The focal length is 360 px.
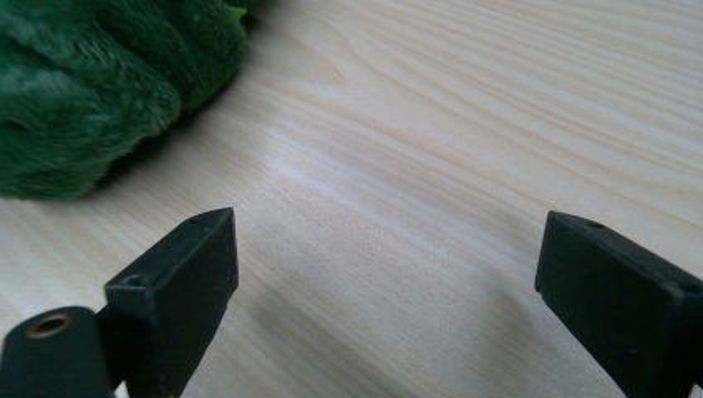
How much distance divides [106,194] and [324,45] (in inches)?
4.22

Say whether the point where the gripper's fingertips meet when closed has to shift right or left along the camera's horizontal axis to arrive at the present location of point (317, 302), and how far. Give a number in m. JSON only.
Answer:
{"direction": "left", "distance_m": 0.019}

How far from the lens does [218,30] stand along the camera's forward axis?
131mm

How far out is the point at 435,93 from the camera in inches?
5.82

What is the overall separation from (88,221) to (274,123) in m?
0.07

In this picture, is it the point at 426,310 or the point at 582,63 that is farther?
the point at 582,63

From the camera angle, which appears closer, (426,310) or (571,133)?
(426,310)

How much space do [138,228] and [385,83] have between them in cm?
10.8

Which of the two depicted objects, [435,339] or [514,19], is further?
[514,19]

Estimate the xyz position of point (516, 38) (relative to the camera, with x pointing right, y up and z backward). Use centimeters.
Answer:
(7.6, 7.3, -16.4)

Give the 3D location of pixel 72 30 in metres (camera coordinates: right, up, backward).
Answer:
(-0.074, 0.045, -0.096)

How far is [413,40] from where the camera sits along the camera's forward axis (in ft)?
0.54

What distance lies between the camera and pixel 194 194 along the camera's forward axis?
0.415 ft

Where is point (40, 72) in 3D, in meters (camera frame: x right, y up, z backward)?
(-0.082, 0.034, -0.095)

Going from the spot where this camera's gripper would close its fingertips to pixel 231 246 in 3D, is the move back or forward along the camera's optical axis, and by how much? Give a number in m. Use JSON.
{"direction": "back", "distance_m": 0.029}

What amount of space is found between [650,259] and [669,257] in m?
0.07

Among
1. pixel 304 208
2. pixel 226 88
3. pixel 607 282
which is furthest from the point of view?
pixel 226 88

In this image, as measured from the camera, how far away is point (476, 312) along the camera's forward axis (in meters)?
0.11

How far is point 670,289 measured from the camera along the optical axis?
0.186 feet

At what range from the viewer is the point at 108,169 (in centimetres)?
13.2

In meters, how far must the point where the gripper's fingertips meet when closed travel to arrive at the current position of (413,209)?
0.02

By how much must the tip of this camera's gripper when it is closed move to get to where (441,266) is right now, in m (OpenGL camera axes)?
(0.020, -0.015, 0.000)

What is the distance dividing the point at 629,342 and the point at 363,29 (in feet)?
0.51

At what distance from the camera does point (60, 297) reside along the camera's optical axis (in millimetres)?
110

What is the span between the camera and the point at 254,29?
0.557 ft

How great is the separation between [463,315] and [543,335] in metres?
0.02

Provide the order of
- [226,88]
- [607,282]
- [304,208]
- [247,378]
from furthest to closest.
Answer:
[226,88]
[304,208]
[247,378]
[607,282]
